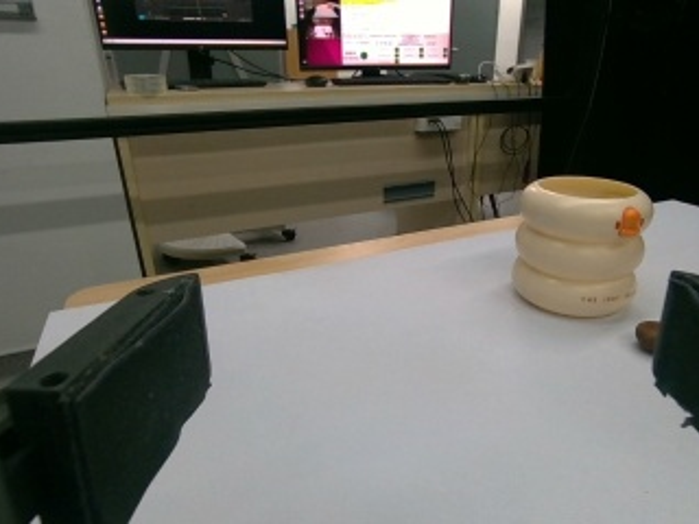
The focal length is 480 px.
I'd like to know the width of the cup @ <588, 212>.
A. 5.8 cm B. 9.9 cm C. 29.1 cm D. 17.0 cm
B
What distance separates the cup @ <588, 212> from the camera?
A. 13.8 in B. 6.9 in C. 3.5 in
A
